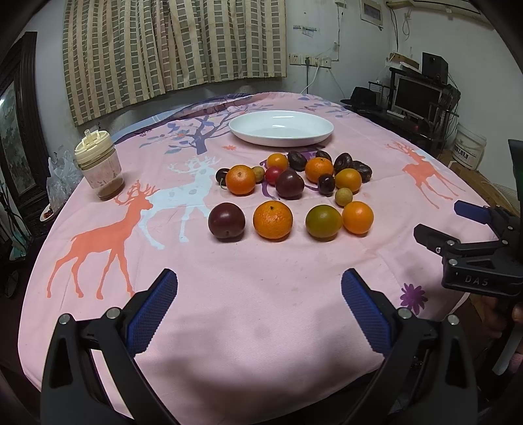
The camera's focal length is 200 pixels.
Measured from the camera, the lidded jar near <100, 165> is 0.264 m away.
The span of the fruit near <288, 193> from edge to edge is 0.038 m.
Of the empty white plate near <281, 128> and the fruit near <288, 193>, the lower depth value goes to the fruit.
